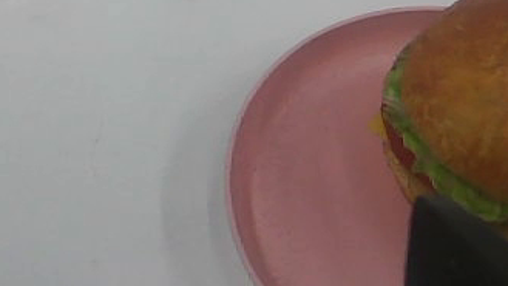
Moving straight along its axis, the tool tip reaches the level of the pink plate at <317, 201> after 23.2 cm.
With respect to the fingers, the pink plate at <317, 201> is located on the right.
